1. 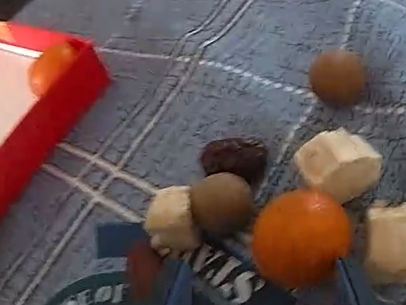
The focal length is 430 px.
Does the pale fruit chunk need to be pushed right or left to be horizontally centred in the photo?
left

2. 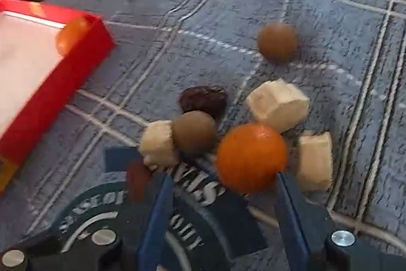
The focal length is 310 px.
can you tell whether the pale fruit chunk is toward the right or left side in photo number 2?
right

